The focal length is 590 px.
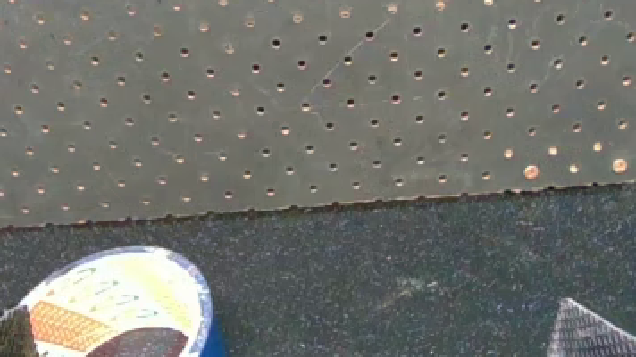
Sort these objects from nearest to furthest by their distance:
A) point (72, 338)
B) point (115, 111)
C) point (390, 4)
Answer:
point (72, 338)
point (390, 4)
point (115, 111)

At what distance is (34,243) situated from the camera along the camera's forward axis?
0.35 metres

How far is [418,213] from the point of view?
0.35m

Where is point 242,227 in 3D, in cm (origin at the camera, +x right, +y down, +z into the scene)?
(-4.6, 2.9, 35.4)

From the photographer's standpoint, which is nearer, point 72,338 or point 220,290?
point 72,338

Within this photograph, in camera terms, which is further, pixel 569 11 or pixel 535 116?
pixel 535 116

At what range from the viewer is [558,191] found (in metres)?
0.36

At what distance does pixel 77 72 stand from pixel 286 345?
0.19 metres

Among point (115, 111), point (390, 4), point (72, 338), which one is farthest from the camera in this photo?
point (115, 111)

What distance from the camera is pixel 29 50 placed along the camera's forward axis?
31.8 cm

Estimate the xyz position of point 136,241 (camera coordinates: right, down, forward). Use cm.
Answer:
(-10.9, 3.8, 35.0)

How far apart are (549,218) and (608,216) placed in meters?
0.03

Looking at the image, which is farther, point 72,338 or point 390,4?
point 390,4

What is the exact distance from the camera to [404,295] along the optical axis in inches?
11.83

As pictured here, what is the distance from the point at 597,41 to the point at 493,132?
0.238 ft

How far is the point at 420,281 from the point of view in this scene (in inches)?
12.10

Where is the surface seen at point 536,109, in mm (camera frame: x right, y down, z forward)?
(123, -39, 332)

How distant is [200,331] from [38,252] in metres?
0.17

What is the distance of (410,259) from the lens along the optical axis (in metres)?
0.32

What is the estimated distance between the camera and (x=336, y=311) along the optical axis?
0.30 m

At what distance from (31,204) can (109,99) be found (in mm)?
91

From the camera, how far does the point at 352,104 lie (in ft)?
1.09

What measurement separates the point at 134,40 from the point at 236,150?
0.09m
